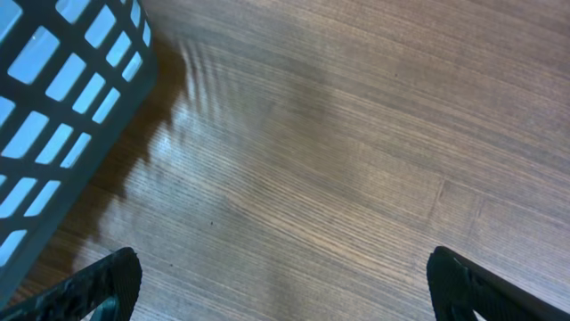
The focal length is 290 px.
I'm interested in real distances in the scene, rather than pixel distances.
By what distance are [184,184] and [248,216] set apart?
6.0 cm

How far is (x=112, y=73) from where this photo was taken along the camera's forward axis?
18.9 cm

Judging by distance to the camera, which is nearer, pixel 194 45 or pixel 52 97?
pixel 52 97

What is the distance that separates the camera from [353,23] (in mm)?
281

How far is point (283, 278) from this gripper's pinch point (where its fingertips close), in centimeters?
14.8

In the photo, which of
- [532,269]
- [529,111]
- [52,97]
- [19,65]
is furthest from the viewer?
[529,111]

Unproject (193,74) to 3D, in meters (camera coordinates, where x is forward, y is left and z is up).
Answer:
(0.266, 0.083, 0.080)

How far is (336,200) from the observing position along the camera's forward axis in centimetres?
24.5

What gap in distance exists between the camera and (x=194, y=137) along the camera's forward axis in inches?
9.98

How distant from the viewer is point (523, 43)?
28.1cm

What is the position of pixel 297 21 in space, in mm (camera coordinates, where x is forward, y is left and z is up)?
(280, -13, 136)

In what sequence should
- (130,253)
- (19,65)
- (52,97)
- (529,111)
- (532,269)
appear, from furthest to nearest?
(529,111)
(532,269)
(52,97)
(19,65)
(130,253)

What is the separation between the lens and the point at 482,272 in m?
0.07

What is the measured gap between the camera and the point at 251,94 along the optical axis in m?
0.26

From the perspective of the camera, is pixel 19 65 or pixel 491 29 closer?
pixel 19 65

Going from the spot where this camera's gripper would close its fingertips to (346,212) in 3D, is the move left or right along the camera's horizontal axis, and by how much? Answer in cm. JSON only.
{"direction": "right", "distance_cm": 5.4}

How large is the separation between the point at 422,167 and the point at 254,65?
0.18 m

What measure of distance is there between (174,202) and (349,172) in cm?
15.1

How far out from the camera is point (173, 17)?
0.912 feet

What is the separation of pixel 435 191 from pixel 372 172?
0.186 feet

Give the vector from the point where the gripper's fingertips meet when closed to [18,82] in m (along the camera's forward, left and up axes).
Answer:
(0.035, 0.120, 0.070)

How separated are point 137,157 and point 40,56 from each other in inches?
4.85

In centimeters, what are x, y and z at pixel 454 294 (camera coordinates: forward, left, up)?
(8.0, -4.8, -3.7)

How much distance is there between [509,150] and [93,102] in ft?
1.10

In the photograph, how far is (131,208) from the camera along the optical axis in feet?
0.78

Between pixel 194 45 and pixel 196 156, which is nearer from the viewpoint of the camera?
pixel 196 156

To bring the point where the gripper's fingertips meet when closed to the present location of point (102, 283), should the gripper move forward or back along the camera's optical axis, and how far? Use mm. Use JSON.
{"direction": "back", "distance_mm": 17}
